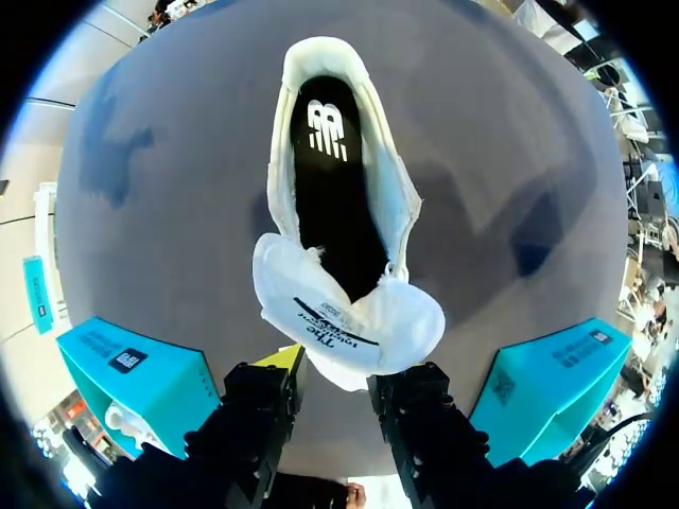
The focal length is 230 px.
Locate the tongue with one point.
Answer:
(351,318)

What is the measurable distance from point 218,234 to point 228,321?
0.338 feet

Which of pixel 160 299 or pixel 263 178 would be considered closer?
pixel 263 178

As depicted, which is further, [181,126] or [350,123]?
[181,126]

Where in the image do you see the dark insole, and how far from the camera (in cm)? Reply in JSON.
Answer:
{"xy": [333, 200], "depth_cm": 17.6}

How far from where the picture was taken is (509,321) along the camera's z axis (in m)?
0.229

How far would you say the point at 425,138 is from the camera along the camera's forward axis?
0.647 feet

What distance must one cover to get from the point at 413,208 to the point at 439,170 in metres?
0.139

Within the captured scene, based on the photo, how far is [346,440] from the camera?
0.887 feet

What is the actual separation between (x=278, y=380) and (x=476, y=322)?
0.249m

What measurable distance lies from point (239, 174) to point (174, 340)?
25.2 cm

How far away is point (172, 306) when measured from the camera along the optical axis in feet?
0.786

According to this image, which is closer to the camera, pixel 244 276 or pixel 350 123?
pixel 350 123

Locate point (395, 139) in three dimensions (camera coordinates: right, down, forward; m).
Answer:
(0.058, -0.122, 0.199)

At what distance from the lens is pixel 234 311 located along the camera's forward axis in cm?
23.6

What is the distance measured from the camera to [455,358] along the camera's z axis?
0.784 feet

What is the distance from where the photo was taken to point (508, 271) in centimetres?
21.8

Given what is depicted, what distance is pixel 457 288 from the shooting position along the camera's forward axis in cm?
22.3

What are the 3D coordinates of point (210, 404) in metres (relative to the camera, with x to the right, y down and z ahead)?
(-0.185, 0.211, 0.237)
